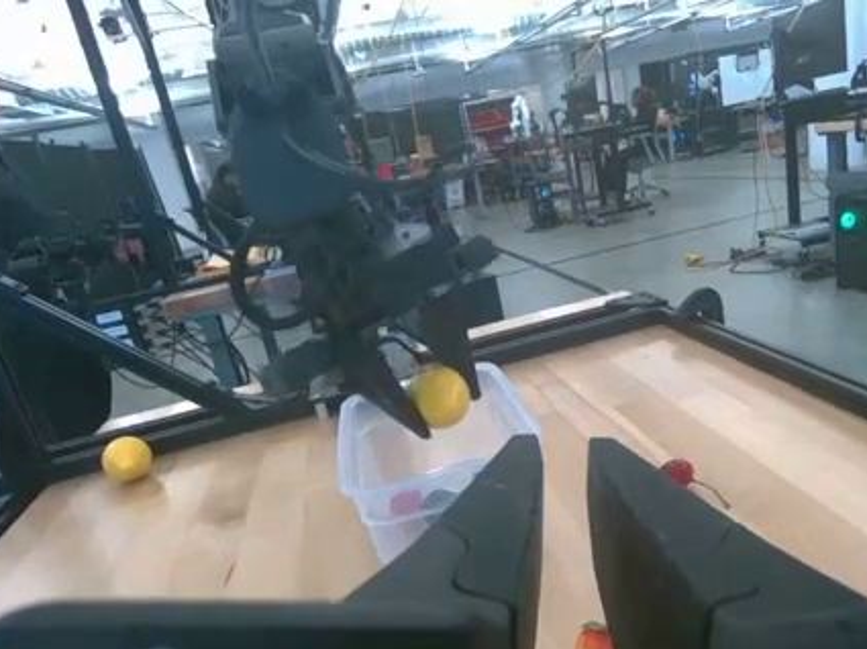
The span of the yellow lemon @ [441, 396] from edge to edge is 3.4 centimeters.
